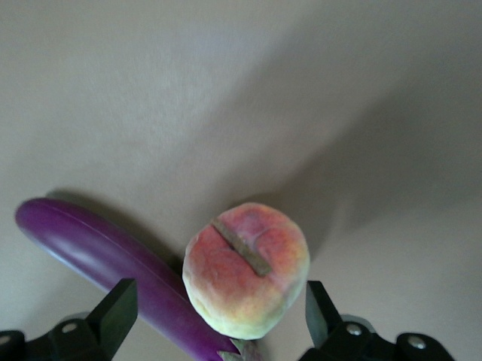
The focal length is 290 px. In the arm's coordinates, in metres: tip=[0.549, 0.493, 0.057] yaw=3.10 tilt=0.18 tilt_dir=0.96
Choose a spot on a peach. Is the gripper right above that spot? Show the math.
Peach: pixel (239, 302)
Going straight down, the gripper lands at: (223, 287)
Offset right in the image ~ 0.012 m
Offset up in the image ~ 0.006 m (measured parallel to the ground, though from here the point appears below the landing spot)
Image right, in the arm's axes = (cos(yaw), sin(yaw)) = (cos(3.10), sin(3.10)) = (-0.999, 0.042)
Image up, in the arm's axes = (-sin(yaw), cos(yaw)) = (-0.042, -0.999)
Move = offset right * image right + offset up * image up = 0.012 * (-0.999, 0.042) + 0.006 * (-0.042, -0.999) = (-0.012, -0.005) m
New position = tip + move = (0.549, 0.493) + (-0.012, -0.005) = (0.537, 0.488) m
Distance to move = sqrt((-0.012)**2 + (-0.005)**2) = 0.013 m
Lined up (within 0.02 m)? 0.013 < 0.02, so yes
